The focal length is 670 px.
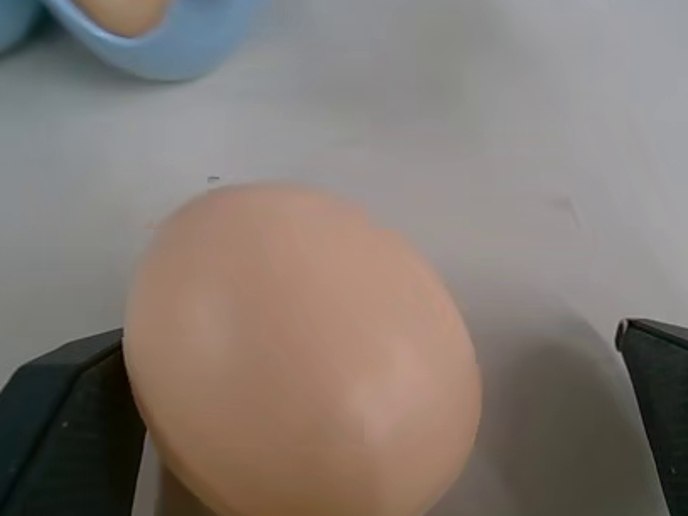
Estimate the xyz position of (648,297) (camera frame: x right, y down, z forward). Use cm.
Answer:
(5.0, 0.7, 10.9)

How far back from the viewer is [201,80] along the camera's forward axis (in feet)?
0.438

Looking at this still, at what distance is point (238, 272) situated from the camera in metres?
0.074

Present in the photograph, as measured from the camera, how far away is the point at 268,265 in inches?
2.91

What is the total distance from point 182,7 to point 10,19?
35mm

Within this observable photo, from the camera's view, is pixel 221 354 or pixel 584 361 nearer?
pixel 221 354

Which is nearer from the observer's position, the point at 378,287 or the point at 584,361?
the point at 378,287

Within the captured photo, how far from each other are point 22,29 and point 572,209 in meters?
0.108

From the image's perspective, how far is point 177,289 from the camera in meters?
0.074

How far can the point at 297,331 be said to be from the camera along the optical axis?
0.230 feet

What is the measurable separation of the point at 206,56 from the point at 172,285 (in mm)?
66

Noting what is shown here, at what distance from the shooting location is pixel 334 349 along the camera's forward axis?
0.069 meters

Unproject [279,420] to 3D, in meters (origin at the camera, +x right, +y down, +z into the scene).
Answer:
(-0.007, 0.017, 0.068)

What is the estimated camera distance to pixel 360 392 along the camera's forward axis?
2.67 inches

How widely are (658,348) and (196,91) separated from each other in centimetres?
9.5

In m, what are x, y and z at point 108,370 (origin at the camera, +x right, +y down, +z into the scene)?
(-0.028, 0.014, 0.080)

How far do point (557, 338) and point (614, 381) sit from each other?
0.011 meters

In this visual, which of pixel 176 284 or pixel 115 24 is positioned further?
pixel 115 24

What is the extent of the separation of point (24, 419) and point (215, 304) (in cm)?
2.2

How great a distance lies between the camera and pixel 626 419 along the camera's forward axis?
0.097 metres

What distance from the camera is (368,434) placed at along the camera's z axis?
67 millimetres
